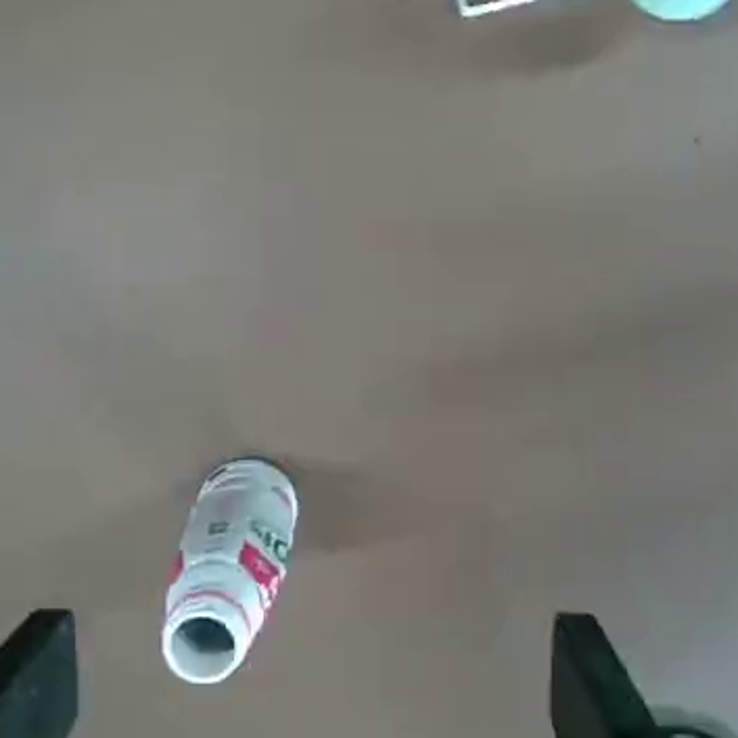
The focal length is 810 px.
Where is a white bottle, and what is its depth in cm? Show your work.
Pixel: (237, 546)
Opposite edges: (178, 559), (278, 584)
Span in pixels = √((278 - 178)² + (584 - 559)²) = 103 px
Physical span ≈ 5.3 cm
Distance = focal length · physical span / span in pixels = 810 · 5.3 / 103 = 41.7 cm
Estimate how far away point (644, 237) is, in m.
0.540
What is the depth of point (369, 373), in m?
0.547
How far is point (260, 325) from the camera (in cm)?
53.9
